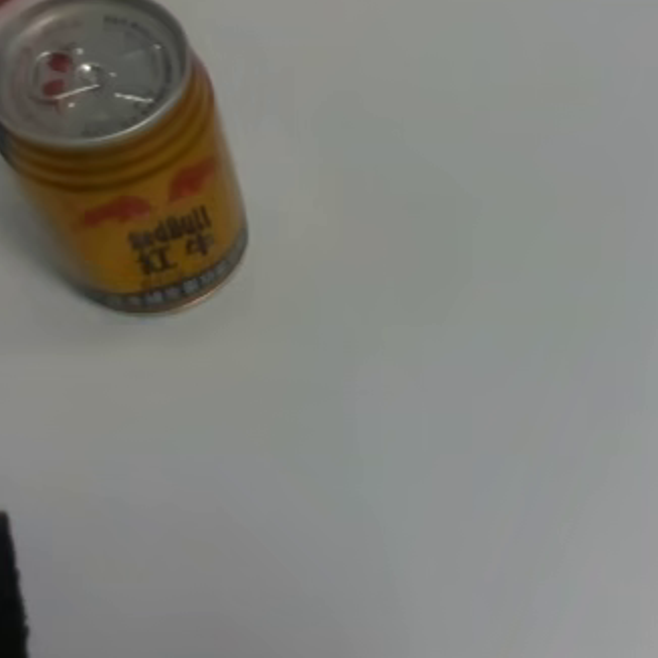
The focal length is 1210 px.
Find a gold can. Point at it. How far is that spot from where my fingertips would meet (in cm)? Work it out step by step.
Where the fingertips would meet: at (515, 612), depth ≈ 12.0 cm
Gold can: at (128, 152), depth ≈ 35.1 cm
Ahead = object depth - fingertip depth = 35.1 - 12.0 = 23.1 cm
Right of the fingertips ≈ -10.2 cm
Down from the fingertips ≈ -7.3 cm
Straight-line distance = √(ahead² + right² + down²) = √(23.1² + (-10.2)² + (-7.3)²) = 26.3 cm
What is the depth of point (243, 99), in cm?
46.7
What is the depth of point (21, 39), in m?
0.363
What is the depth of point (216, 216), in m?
0.397
